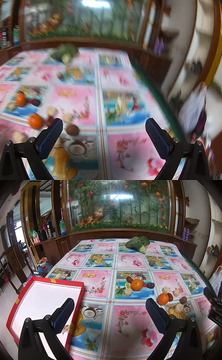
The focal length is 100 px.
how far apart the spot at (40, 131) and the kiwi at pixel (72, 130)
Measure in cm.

Around 7.2 cm

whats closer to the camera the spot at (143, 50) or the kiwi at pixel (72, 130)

The kiwi at pixel (72, 130)

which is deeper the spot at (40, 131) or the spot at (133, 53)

The spot at (133, 53)

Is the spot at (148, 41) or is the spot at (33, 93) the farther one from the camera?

The spot at (148, 41)

